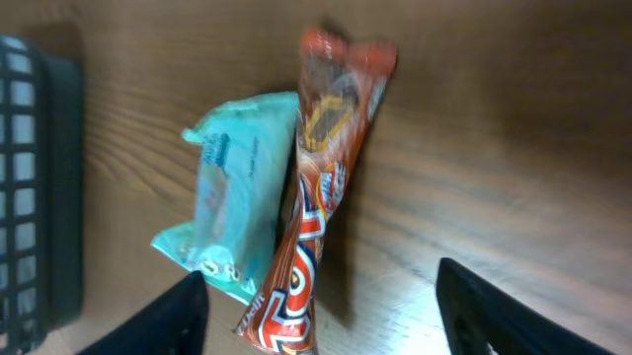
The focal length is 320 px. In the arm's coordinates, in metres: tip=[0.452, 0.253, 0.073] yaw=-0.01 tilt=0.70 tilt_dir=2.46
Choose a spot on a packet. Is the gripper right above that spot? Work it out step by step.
Packet: at (348, 69)
Going straight down, the gripper lands at: (399, 244)
Gap right in the image ≈ -0.022 m
Gap up in the image ≈ 0.087 m
Image right, in the arm's axes = (cos(yaw), sin(yaw)) = (cos(-0.01), sin(-0.01)) = (1.000, -0.010)
Image up, in the arm's axes = (-sin(yaw), cos(yaw)) = (0.010, 1.000)
Move = gap right × image right + gap up × image up = -0.022 × (1.000, -0.010) + 0.087 × (0.010, 1.000) = (-0.021, 0.087) m
New position = tip + move = (0.452, 0.253) + (-0.021, 0.087) = (0.431, 0.340) m
Length of the move = √((-0.021)² + 0.087²) = 0.089 m
Lined up (within 0.02 m)? 0.089 ≥ 0.02, so no
